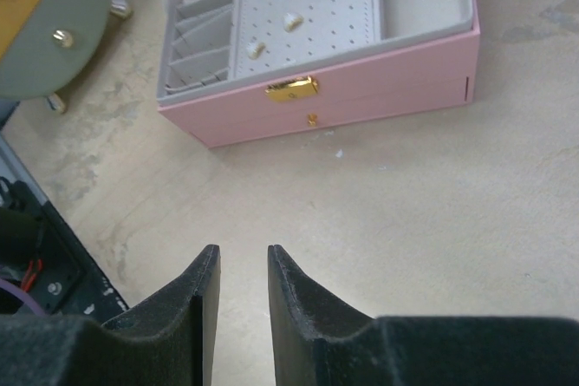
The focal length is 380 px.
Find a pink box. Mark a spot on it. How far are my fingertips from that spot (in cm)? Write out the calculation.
Where the fingertips would meet: at (243, 252), depth: about 15.0 cm
Pink box: at (412, 78), depth: about 24.6 cm
Ahead = object depth - fingertip depth = 24.6 - 15.0 = 9.6 cm
Right of the fingertips: about 11.0 cm
Down from the fingertips: about -10.5 cm
Straight-line distance = sqrt(ahead^2 + right^2 + down^2) = sqrt(9.6^2 + 11.0^2 + (-10.5)^2) = 18.0 cm
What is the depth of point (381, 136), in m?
0.296
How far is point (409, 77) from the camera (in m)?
0.247
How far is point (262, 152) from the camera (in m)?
0.342
